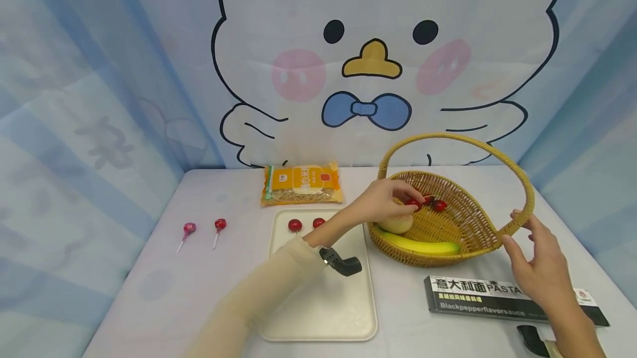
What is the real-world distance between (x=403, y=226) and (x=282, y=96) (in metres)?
0.416

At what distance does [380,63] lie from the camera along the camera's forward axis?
505 mm

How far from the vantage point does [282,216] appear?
1.990 ft

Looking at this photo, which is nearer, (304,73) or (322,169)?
(304,73)

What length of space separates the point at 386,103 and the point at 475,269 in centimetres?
44.7

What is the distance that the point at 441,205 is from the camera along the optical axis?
23.22 inches

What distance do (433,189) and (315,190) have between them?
301 mm

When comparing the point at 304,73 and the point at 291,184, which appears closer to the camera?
the point at 304,73

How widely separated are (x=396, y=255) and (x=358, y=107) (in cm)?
38.7

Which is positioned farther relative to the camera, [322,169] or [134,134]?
[322,169]

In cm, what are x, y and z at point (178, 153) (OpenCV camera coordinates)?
(-39.7, -8.8, 69.2)

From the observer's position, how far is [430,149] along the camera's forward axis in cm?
70.1

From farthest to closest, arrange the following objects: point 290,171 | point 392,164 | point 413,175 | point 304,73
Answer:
point 392,164, point 290,171, point 413,175, point 304,73

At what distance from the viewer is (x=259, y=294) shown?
13.47 inches

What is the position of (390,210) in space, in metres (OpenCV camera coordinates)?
(0.128, 0.056, 0.417)

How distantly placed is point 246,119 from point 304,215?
0.315 m

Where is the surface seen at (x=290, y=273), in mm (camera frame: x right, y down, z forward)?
(-38, 153, 359)

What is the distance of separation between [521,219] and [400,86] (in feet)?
1.176

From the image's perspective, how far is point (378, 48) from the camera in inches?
19.23

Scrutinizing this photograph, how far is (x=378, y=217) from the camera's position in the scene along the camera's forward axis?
1.362ft

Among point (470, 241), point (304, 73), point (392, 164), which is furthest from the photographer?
point (392, 164)

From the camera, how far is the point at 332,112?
58.9 centimetres

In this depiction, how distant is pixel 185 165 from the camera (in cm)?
73.9
